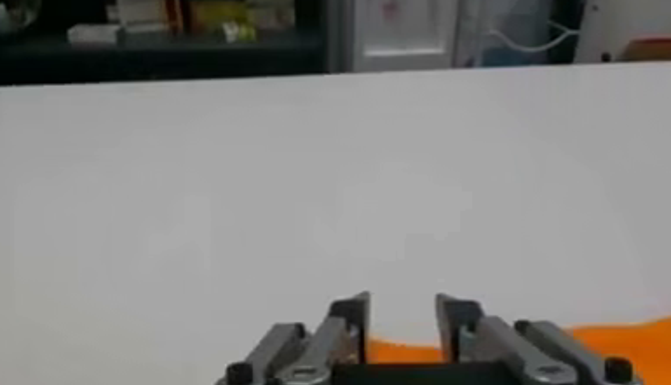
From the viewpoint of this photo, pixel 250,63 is 171.6 centimetres away.
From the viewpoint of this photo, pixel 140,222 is 41.4 centimetres away.
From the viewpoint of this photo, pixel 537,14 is 195.3 centimetres away.
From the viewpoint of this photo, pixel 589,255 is 37.5 centimetres away.
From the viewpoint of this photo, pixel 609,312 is 33.0 centimetres away.
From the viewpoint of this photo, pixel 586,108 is 56.2 centimetres away.
